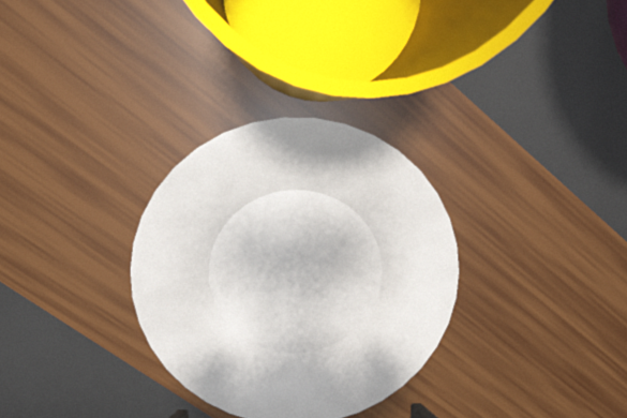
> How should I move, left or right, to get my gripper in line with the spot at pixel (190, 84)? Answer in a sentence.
The spot at pixel (190, 84) is positioned to the gripper's left.
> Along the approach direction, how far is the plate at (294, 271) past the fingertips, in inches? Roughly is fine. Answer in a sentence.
Along where the gripper points, the separation between its tips and the plate at (294, 271) is 4 in.
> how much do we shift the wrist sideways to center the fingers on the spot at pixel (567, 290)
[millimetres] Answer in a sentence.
The side offset from the fingertips to the spot at pixel (567, 290) works out to 135 mm right.
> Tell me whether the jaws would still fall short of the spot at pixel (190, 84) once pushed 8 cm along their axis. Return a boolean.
True
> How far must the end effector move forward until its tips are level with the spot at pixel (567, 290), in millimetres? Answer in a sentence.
The forward offset of the spot at pixel (567, 290) from the gripper's fingertips along the gripper's pointing direction is 102 mm.
